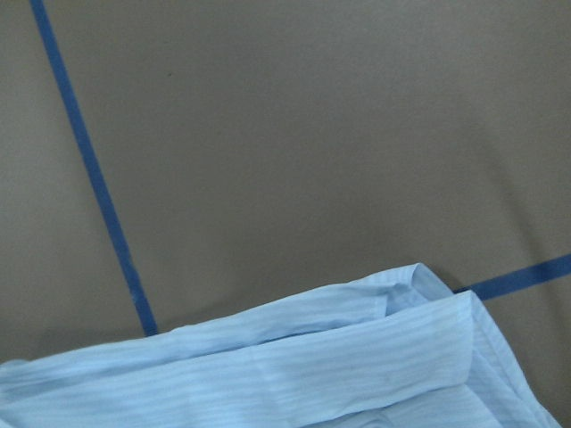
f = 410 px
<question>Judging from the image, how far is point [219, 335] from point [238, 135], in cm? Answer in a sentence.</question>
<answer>As the crow flies, point [219, 335] to point [238, 135] is 12.0 cm.</answer>
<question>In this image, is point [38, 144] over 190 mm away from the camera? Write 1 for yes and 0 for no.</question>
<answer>1</answer>
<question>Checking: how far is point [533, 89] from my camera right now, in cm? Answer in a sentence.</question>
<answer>The distance from the camera to point [533, 89] is 20.5 cm.</answer>
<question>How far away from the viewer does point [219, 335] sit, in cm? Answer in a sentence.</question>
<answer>Seen from the camera, point [219, 335] lies at a depth of 24.4 cm.</answer>
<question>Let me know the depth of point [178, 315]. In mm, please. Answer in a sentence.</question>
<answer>Point [178, 315] appears at a camera distance of 253 mm.</answer>
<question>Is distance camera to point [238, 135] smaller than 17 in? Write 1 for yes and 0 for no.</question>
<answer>1</answer>
